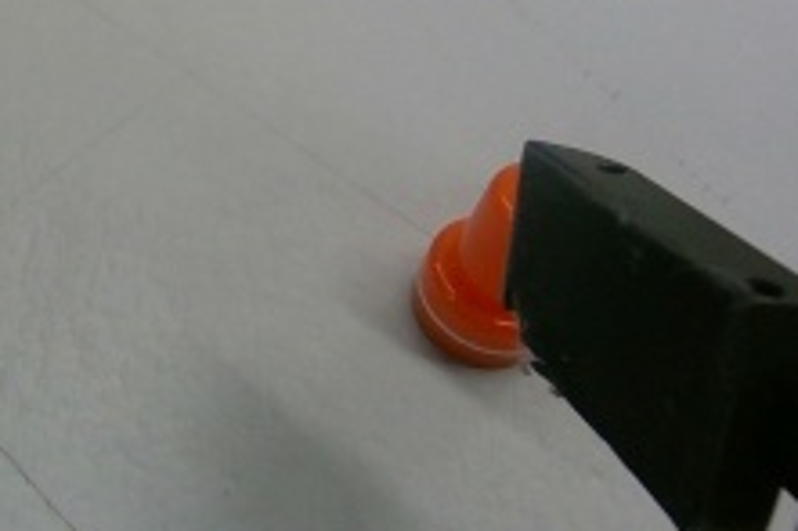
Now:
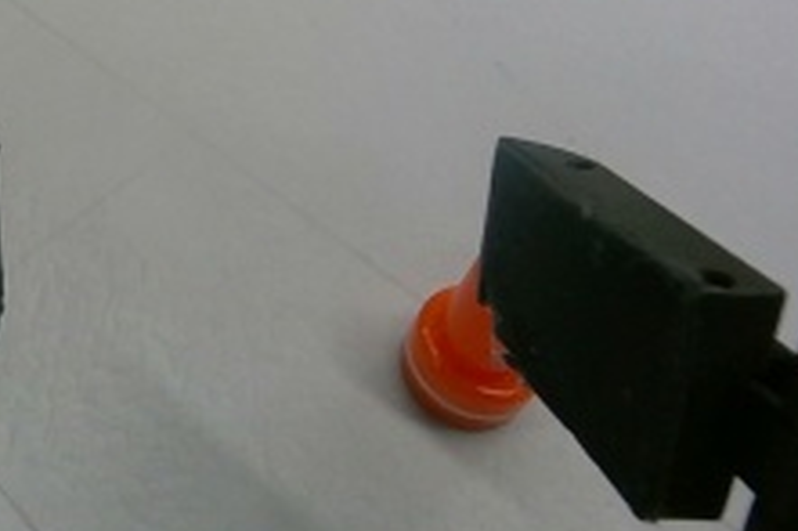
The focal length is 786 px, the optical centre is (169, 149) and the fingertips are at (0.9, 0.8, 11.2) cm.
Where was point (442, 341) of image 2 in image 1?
[455, 275]
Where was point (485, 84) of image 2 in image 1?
[497, 20]
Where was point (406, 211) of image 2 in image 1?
[415, 147]
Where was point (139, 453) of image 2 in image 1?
[136, 397]
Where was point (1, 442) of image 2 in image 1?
out of view
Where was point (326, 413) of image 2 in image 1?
[333, 352]
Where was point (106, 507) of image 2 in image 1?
[102, 452]
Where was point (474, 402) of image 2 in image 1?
[490, 337]
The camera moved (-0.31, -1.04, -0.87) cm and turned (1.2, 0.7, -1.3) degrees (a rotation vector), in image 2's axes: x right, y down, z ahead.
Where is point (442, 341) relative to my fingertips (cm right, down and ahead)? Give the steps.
In image 1: (455, 275)
Lens distortion: small
Corrected for the turn = (455, 275) rotated by (-1.2, -0.7, 1.3) degrees = (442, 298)
Disparity in y = 298 - 341 = -43 px
Pixels from centre = 298 - 149 = 149 px
Depth = (focal length × move down - pixels from centre × move ahead) / disparity = (786 × (-1.04) - 149 × (-0.87)) / (-43) = (-817.44 - (-129.63)) / (-43) = -687.81 / (-43) = 16.0 cm
Right of the camera = (x - centre x) × depth / focal length = (442 - 169) × 16.0 / 786 = 5.6 cm
Down from the camera = (y - centre y) × depth / focal length = (341 - 149) × 16.0 / 786 = 3.9 cm
Offset = (right, down, depth) - fingertips = (5.6, 3.9, 16.0) - (0.9, 0.8, 11.2) = (4.7, 3.1, 4.8) cm
Between the fingers? no
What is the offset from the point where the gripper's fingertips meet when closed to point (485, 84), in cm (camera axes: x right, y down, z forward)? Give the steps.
In image 1: (497, 20)
Lens distortion: small
Corrected for the turn = (497, 20) rotated by (-1.2, -0.7, 1.3) degrees = (487, 45)
Disparity in y = 45 - 84 = -39 px
Pixels from centre = 45 - 149 = -104 px
Depth = (focal length × move down - pixels from centre × move ahead) / disparity = (786 × (-1.04) - (-104) × (-0.87)) / (-39) = (-817.44 - 90.48) / (-39) = -907.92 / (-39) = 23.3 cm
Right of the camera = (x - centre x) × depth / focal length = (485 - 169) × 23.3 / 786 = 9.4 cm
Down from the camera = (y - centre y) × depth / focal length = (84 - 149) × 23.3 / 786 = -1.9 cm
Offset = (right, down, depth) - fingertips = (9.4, -1.9, 23.3) - (0.9, 0.8, 11.2) = (8.5, -2.7, 12.1) cm
Between the fingers? no
